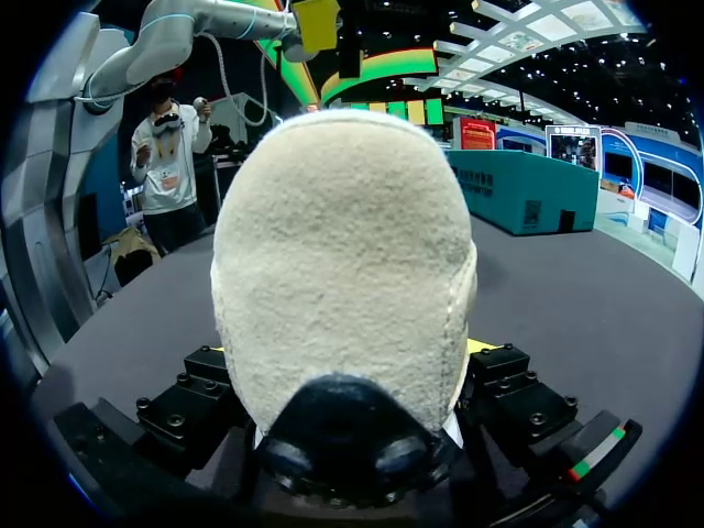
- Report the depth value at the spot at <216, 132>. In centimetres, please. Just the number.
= 168.0
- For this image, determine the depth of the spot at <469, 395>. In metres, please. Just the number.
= 0.069
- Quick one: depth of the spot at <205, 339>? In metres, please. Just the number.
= 0.147
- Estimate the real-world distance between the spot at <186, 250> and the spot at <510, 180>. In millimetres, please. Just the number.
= 576
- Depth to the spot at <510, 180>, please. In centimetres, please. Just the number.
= 31.2
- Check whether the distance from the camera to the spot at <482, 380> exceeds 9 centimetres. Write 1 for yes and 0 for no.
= 0
